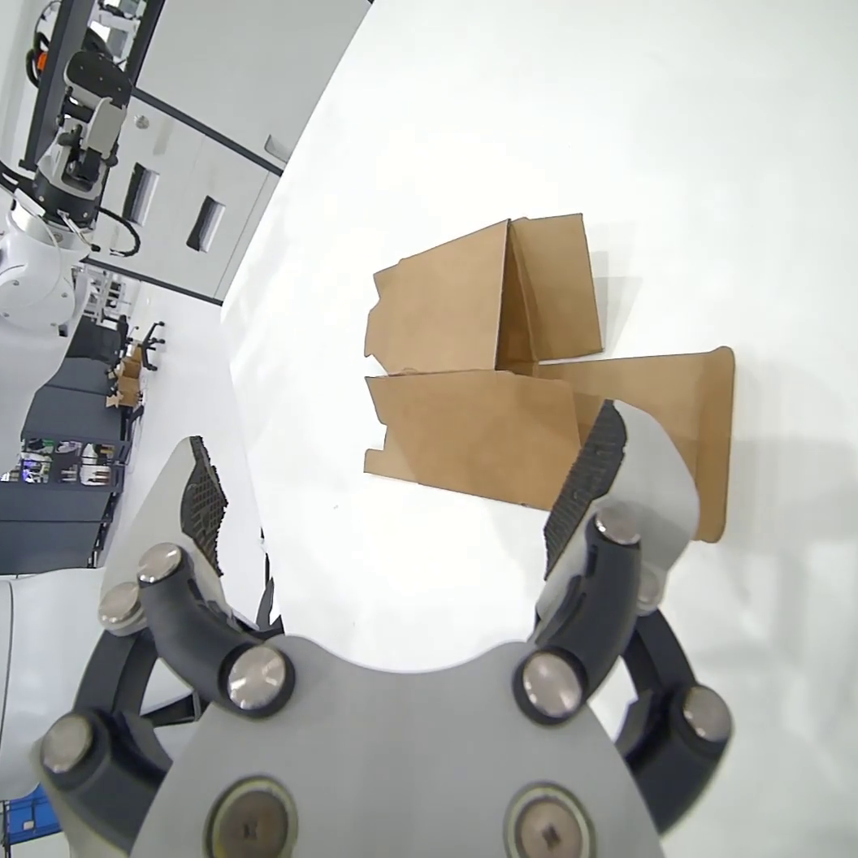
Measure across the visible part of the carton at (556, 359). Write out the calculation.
Actual span ~ 14.0 cm
Edge pixels: (529, 506), (583, 224)
Apparent span = sqrt((583 - 529)**2 + (506 - 224)**2) = 287 px
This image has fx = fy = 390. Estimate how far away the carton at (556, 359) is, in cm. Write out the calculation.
Depth = focal length * actual span / apparent span = 390 * 14.0 / 287 = 19.0 cm
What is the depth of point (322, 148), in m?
0.486
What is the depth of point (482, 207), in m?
0.268
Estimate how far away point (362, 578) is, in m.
0.301
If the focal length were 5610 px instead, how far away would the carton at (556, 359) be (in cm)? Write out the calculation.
Depth = focal length * actual span / apparent span = 5610 * 14.0 / 287 = 273.7 cm
